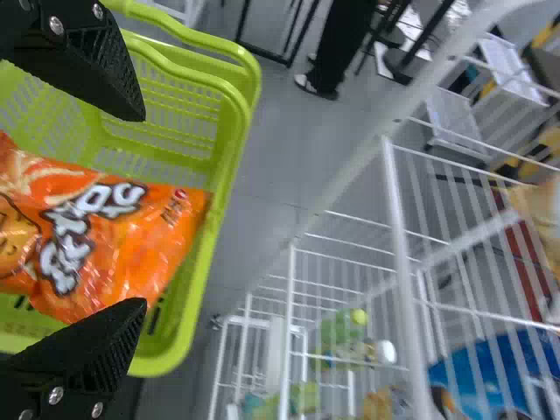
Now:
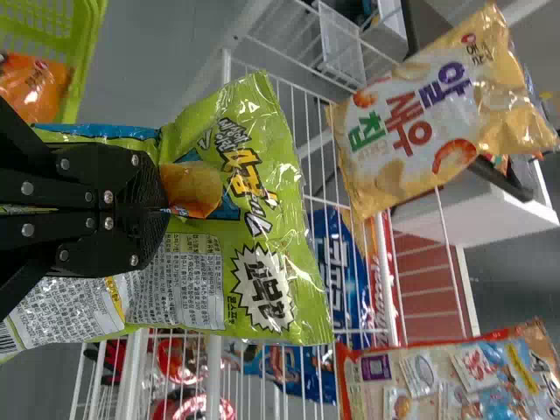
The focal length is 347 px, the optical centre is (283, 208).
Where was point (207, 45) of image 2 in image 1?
[316, 137]
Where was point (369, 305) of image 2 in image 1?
out of view
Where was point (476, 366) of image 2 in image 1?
out of view
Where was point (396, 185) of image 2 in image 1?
out of view
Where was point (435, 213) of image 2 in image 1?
out of view
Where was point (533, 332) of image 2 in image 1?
out of view
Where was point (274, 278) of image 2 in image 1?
out of view
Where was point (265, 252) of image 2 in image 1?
out of view
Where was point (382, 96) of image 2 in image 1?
out of view
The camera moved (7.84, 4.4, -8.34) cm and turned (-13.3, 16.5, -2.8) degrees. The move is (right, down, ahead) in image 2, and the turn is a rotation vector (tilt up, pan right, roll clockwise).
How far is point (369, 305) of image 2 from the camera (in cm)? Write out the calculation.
In image 1: out of view, so can't triangulate
Depth by eye ≈ 46.6 cm
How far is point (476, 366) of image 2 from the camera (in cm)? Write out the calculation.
In image 1: out of view, so can't triangulate
Depth by eye ≈ 32.6 cm
